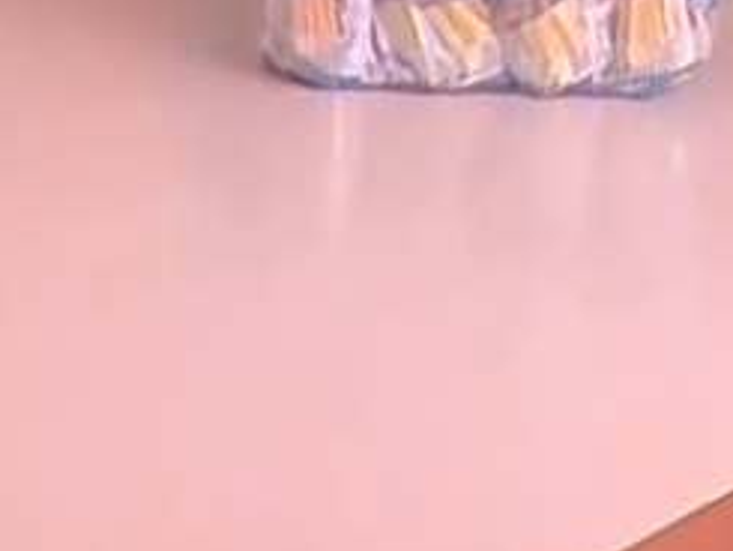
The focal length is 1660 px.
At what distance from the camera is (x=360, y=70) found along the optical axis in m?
1.008

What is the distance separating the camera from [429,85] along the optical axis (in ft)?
3.375

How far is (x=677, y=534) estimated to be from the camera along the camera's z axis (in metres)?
0.420

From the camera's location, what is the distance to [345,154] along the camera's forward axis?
103.1cm

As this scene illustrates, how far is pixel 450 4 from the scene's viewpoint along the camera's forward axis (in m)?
0.998

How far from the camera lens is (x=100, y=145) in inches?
53.16

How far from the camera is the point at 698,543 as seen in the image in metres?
0.415

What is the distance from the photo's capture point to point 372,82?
3.329ft
